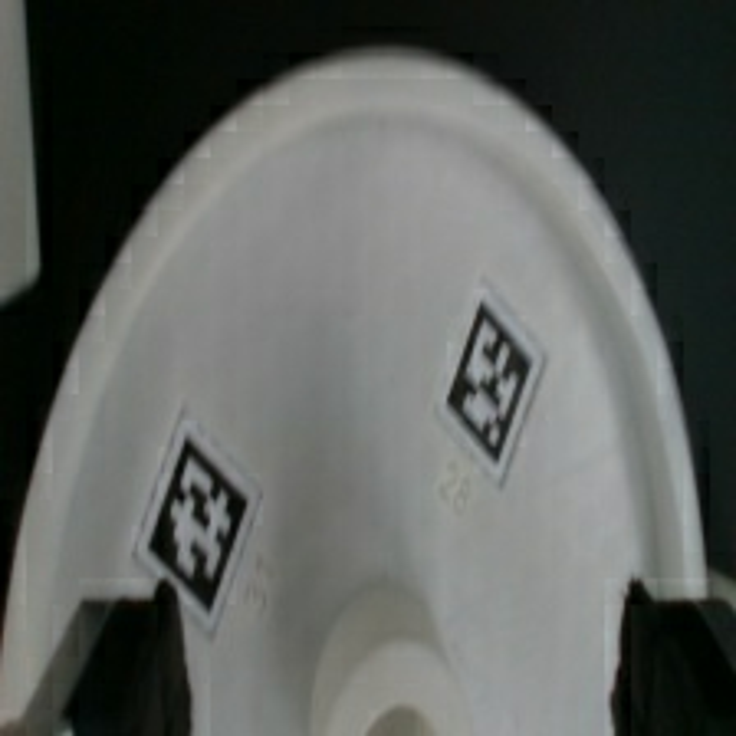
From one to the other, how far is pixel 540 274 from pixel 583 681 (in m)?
0.086

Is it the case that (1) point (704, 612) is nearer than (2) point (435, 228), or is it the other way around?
(1) point (704, 612)

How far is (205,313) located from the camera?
15.6 centimetres

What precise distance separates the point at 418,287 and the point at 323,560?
0.059 m

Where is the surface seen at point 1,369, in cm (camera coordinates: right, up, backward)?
(-10.9, -0.1, -15.3)

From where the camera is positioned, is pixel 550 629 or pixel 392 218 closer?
pixel 392 218

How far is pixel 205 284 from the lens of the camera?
0.155 metres

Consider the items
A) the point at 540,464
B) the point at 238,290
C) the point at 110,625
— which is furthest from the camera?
the point at 540,464

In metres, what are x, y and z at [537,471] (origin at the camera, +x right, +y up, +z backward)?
(0.057, -0.021, -0.180)

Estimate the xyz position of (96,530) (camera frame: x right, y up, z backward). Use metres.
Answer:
(-0.080, -0.028, -0.152)

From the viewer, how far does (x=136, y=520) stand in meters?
0.157

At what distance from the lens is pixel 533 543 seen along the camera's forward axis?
18.3 centimetres

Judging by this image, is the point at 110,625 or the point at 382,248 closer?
the point at 110,625

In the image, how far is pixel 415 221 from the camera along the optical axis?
0.166 meters

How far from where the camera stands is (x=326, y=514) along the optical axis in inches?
6.68

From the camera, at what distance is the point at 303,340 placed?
0.164 meters

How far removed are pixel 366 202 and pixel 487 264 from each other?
0.042 metres

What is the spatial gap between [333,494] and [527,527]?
6.8 centimetres

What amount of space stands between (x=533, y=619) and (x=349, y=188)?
10.7 cm

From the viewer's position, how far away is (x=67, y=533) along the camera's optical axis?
0.482ft

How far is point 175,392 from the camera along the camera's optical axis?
0.515 ft

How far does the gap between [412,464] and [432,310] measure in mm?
30

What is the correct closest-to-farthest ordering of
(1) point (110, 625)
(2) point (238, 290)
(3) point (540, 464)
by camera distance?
1. (1) point (110, 625)
2. (2) point (238, 290)
3. (3) point (540, 464)
